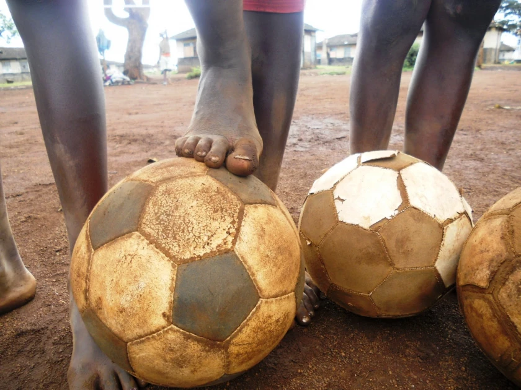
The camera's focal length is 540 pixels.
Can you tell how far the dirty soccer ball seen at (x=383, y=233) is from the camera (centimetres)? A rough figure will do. 68 cm
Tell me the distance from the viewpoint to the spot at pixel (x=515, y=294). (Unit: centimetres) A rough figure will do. 58 cm
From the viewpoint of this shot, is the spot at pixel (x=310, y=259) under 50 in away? Yes
